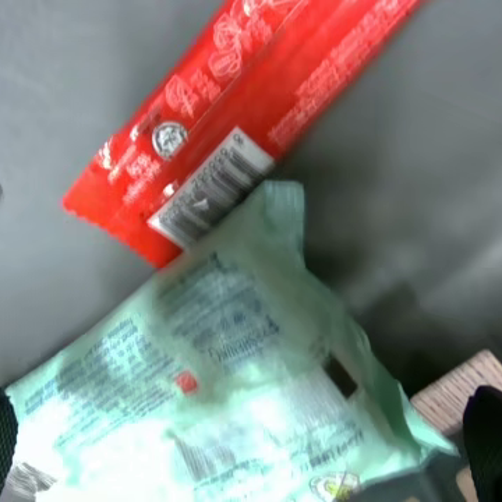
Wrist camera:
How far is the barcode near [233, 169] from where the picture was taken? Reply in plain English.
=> It's 107 mm away.
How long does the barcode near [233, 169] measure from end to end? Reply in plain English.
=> Roughly 31 mm.
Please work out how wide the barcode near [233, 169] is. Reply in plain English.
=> It's about 12 mm across.
